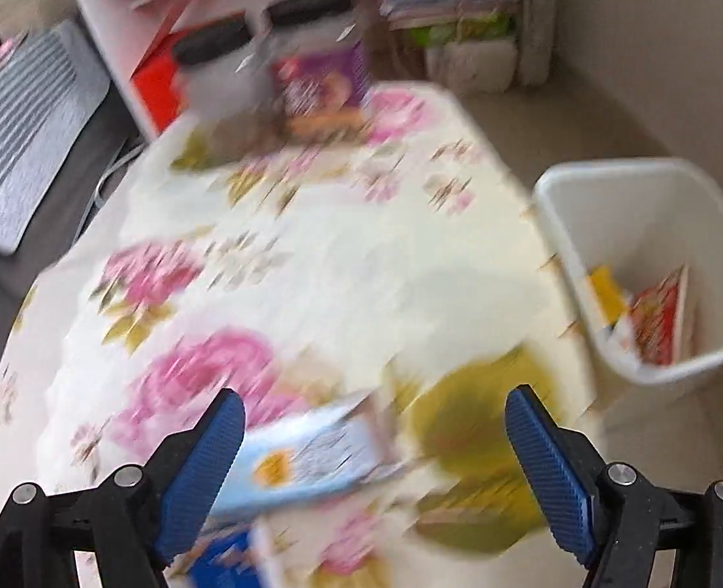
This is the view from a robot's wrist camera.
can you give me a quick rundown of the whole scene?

A gripper with blue pads is over a table with a floral cloth, with a light blue packet lying between its fingers. Two dark-lidded jars stand at the far end, and a white bin with some wrappers in it sits to the right. The image is a bit blurry.

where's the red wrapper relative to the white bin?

inside the bin

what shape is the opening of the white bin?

It's roughly square with rounded corners.

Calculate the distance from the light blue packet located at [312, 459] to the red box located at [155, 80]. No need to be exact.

The estimated distance from the red box located at [155, 80] to the light blue packet located at [312, 459] is 952 mm.

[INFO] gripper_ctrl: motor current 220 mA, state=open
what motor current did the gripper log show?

The log shows a motor current of 220 mA.

